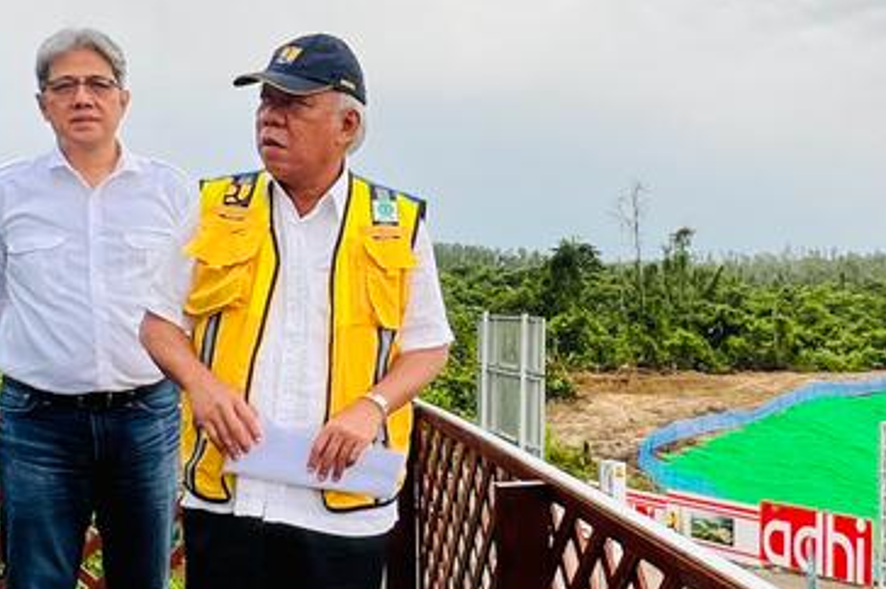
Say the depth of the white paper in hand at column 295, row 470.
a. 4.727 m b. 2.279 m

b

